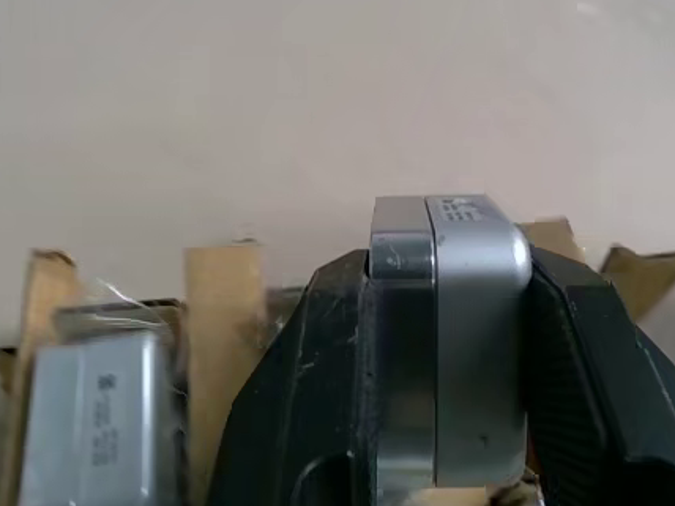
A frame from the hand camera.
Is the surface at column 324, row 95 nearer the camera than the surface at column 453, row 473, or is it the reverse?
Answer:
the surface at column 453, row 473
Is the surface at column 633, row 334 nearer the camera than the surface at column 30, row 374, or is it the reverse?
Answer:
the surface at column 633, row 334
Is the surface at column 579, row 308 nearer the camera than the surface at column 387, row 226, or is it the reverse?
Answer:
the surface at column 579, row 308
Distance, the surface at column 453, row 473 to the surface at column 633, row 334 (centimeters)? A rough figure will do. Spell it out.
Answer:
four centimetres
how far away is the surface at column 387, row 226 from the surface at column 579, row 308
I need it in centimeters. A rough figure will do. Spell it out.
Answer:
three centimetres
